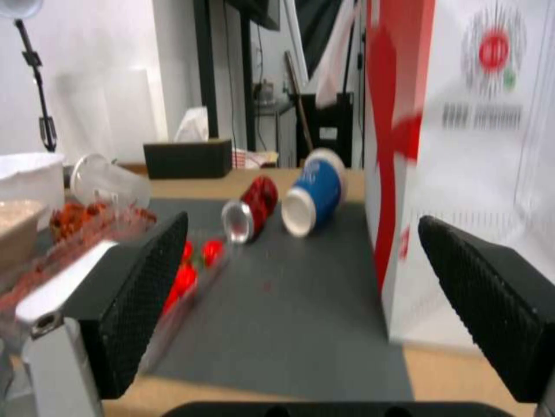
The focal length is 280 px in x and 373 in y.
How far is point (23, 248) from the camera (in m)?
0.368
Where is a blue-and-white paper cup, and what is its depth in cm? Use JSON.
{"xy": [313, 198], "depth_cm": 45.1}
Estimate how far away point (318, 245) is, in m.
0.437
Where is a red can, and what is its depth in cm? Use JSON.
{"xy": [245, 215], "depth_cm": 43.1}
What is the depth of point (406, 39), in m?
0.226
